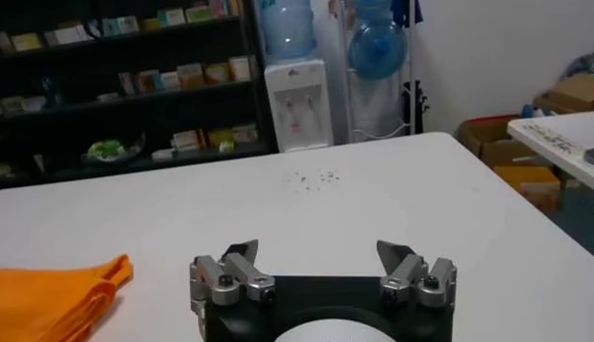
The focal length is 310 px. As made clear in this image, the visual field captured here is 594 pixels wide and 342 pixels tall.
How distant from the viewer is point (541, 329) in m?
0.277

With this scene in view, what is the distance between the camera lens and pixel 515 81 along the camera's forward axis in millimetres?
1869

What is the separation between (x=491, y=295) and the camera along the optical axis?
0.317 metres

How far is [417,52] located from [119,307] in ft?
6.278

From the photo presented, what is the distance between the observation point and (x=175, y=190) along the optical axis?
68.3 cm

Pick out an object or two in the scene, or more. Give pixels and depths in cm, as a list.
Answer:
- T-shirt (52, 297): 39.1 cm

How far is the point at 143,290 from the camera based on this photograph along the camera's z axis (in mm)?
417

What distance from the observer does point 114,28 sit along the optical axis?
1.656m

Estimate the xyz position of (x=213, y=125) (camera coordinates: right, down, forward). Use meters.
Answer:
(-0.537, -0.293, 2.030)

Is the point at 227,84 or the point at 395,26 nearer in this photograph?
the point at 395,26

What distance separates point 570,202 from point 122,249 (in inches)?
79.84

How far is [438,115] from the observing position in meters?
1.976

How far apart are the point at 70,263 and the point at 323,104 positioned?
130.6 cm

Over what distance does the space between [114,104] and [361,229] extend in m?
1.760

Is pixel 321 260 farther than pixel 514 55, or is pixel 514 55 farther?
pixel 514 55

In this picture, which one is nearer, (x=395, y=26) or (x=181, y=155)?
(x=395, y=26)

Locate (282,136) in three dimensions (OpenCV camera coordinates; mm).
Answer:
(-78, -187, 1680)

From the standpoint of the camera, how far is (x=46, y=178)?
6.360 feet
